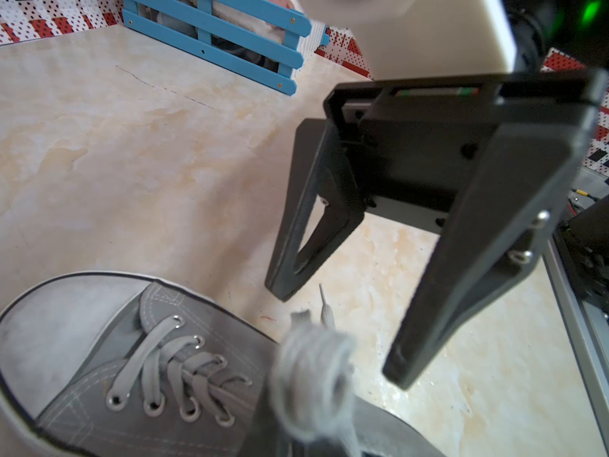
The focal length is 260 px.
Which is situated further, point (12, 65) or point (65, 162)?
point (12, 65)

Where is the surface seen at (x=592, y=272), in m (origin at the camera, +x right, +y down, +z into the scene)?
(0.346, 0.050, 0.333)

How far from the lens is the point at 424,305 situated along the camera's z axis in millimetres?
82

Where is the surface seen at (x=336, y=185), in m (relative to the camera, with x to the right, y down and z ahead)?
(0.016, -0.021, 0.133)

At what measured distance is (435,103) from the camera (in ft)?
0.330

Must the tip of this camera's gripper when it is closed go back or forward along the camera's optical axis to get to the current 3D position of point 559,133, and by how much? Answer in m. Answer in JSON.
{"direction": "back", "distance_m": 0.020}

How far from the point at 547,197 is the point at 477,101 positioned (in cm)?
3.8

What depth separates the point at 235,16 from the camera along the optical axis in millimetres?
364

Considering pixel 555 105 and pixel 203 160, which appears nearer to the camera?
pixel 555 105

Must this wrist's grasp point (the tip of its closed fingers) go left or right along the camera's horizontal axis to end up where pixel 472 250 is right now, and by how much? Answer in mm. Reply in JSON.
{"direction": "right", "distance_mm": 55}

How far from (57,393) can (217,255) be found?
120mm

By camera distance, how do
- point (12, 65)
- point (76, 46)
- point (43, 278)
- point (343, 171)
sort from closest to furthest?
point (343, 171) → point (43, 278) → point (12, 65) → point (76, 46)

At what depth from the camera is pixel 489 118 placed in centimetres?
8.7

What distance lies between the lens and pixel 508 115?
0.085 meters

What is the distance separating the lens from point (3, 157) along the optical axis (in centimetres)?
20.3

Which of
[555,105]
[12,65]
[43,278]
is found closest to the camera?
[555,105]

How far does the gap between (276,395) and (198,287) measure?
13.7 centimetres

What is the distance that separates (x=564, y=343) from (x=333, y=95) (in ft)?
1.058

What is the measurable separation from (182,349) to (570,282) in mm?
423

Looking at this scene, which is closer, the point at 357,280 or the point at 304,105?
the point at 357,280

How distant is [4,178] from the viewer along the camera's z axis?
19.3 centimetres

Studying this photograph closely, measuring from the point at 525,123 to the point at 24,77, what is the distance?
445mm

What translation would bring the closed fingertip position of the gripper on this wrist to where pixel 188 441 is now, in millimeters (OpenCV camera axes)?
(-43, 35, 11)

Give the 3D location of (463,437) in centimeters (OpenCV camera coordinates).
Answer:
(10.9, 13.5, 18.7)

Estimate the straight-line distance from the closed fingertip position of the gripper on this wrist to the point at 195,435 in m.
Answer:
0.054

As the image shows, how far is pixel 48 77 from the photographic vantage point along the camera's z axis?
0.279 meters

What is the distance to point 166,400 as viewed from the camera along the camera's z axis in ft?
0.361
